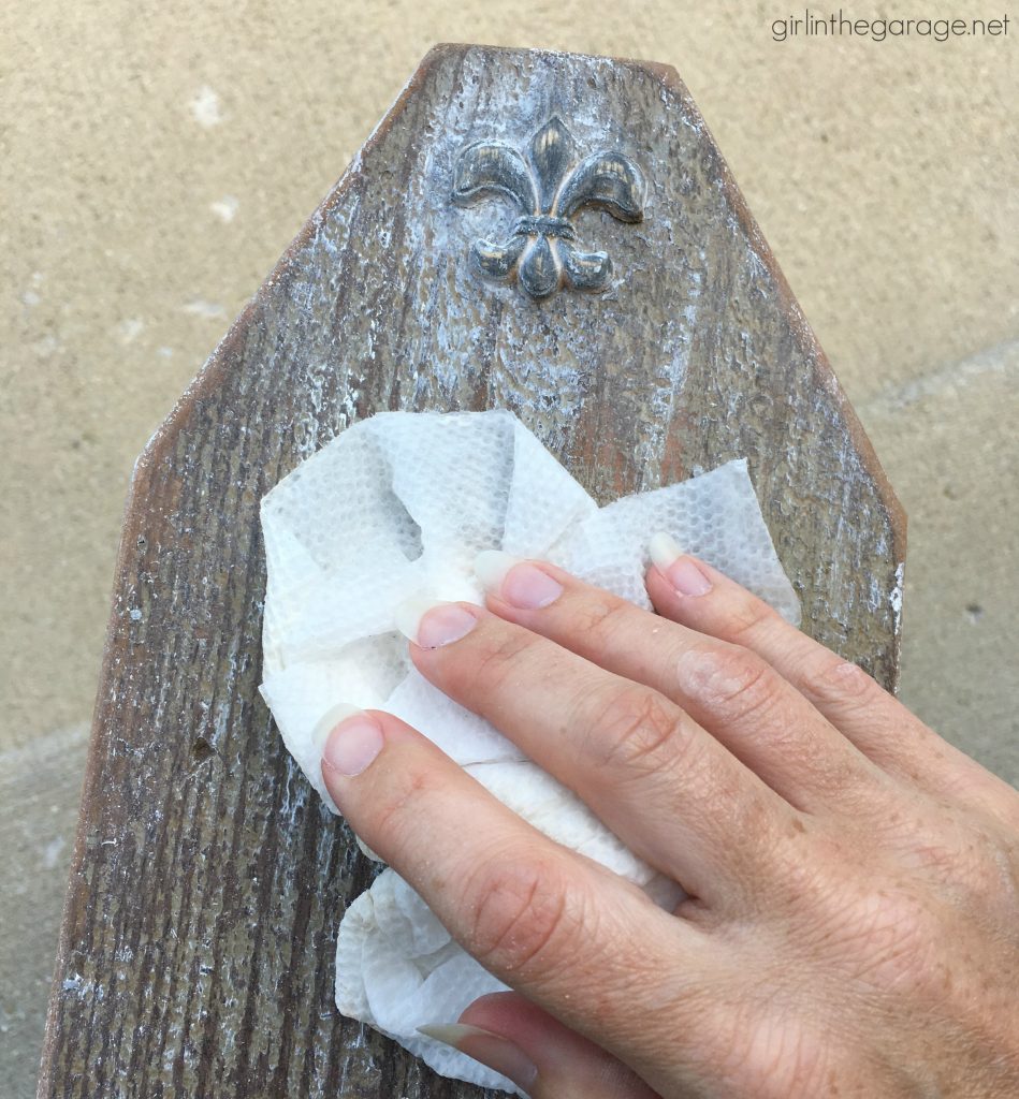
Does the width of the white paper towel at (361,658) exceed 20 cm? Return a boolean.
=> false
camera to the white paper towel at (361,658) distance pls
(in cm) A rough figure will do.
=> 30 cm
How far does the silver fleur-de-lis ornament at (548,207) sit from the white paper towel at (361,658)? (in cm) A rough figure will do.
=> 11 cm
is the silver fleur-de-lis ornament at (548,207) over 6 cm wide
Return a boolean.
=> false
